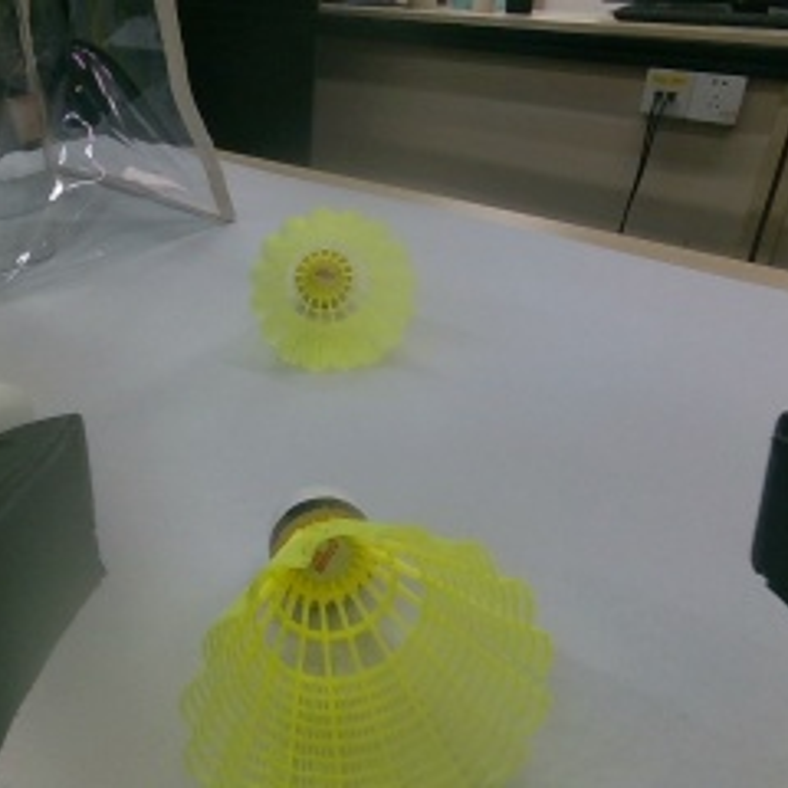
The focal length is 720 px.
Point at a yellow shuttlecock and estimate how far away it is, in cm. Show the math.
Pixel: (333, 277)
Edges: (254, 290), (412, 290)
Apparent size = 412 - 254 = 158 px
Physical size ≈ 6.4 cm
Depth = focal length × physical size / apparent size = 720 × 6.4 / 158 = 29.2 cm
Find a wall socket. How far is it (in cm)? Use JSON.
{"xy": [707, 93], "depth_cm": 124.1}
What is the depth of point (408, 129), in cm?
162.0
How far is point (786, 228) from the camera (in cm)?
127.8
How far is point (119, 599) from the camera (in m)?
0.183
